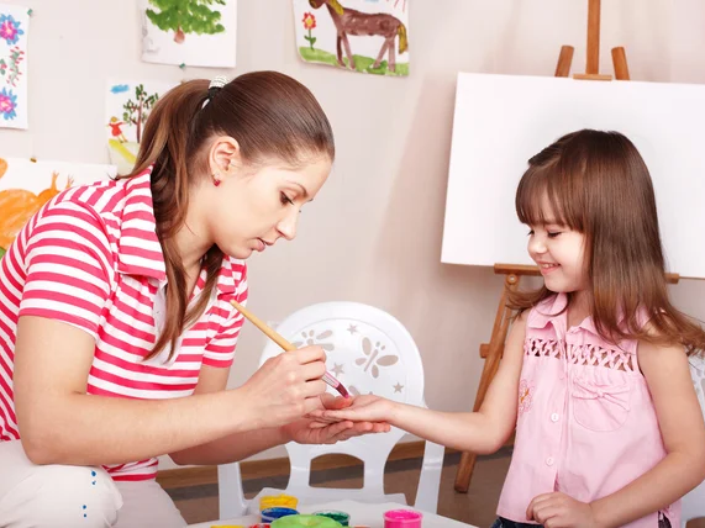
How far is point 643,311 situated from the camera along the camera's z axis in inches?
56.7

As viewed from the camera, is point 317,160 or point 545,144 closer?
point 317,160

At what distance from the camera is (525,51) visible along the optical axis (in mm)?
3031

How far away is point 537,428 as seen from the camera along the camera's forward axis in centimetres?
147

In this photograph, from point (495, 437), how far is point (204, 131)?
0.73 metres

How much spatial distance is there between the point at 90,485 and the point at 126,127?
142 centimetres

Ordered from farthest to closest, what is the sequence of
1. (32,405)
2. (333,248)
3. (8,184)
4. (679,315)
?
(333,248) → (8,184) → (679,315) → (32,405)

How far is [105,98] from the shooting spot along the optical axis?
2.32 metres

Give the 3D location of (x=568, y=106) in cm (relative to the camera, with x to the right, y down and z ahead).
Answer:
(60, -44, 248)

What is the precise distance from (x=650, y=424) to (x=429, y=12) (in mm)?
1818

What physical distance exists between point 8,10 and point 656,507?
1815 millimetres

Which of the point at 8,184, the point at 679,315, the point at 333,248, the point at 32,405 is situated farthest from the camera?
the point at 333,248

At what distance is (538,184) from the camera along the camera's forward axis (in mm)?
1478

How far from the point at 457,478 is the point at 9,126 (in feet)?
5.23

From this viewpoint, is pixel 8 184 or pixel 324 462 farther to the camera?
pixel 324 462

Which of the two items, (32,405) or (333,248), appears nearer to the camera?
(32,405)

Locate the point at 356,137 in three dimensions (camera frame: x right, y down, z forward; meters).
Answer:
(0.01, -0.39, 2.75)

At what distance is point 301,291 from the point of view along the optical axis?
8.88 feet

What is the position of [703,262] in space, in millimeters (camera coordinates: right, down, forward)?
(933, -5, 2363)

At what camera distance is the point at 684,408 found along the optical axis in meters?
1.36

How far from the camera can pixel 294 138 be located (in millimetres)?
1181

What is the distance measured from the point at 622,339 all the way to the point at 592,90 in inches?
48.7

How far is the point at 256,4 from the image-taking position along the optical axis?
254 cm
